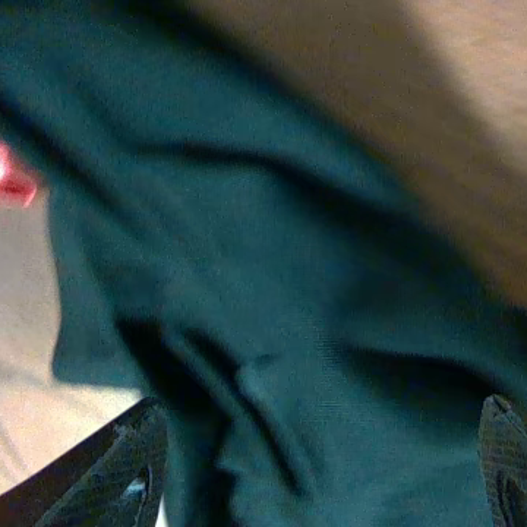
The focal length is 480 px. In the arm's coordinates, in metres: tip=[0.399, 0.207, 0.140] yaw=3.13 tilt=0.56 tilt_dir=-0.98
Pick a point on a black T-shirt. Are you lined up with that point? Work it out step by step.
Black T-shirt: at (271, 297)
Where the gripper would land: (420, 341)
Error right in the image ≈ -0.077 m
Error up in the image ≈ 0.019 m
Image right, in the arm's axes = (cos(yaw), sin(yaw)) = (cos(3.13), sin(3.13)) = (-1.000, 0.012)
Image up, in the arm's axes = (-sin(yaw), cos(yaw)) = (-0.012, -1.000)
Move = error right · image right + error up · image up = -0.077 · (-1.000, 0.012) + 0.019 · (-0.012, -1.000) = (0.077, -0.020) m
Target = tip + move = (0.399, 0.207) + (0.077, -0.020) = (0.476, 0.187) m
Distance to move = √(0.077² + (-0.020)²) = 0.080 m
Lined up (within 0.02 m)? 0.080 ≥ 0.02, so no
